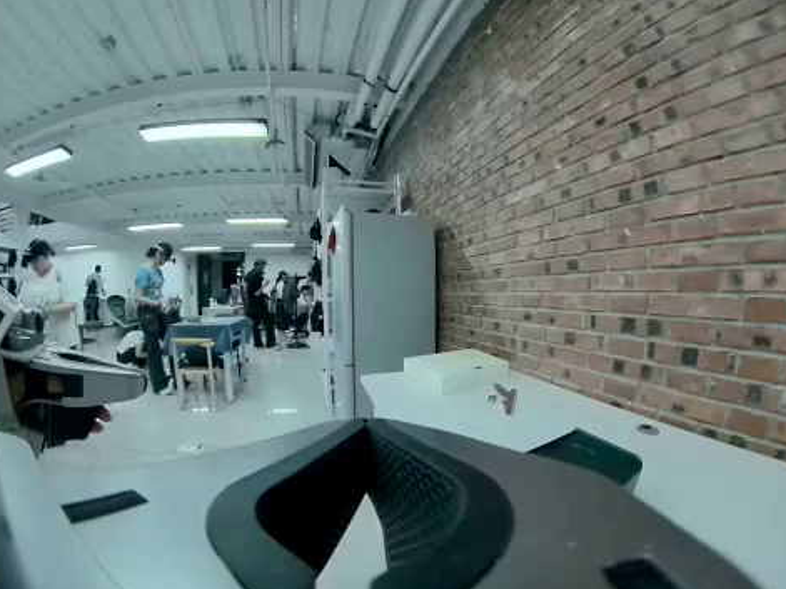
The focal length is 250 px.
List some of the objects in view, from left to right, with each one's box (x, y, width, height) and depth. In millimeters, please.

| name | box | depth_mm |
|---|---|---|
| fluorescent ceiling light | [139, 120, 130, 22] | 1771 |
| blue table | [167, 317, 85, 85] | 2112 |
| wooden chair | [172, 339, 43, 71] | 2480 |
| white refrigerator | [322, 207, 114, 212] | 1340 |
| white box | [404, 349, 105, 46] | 769 |

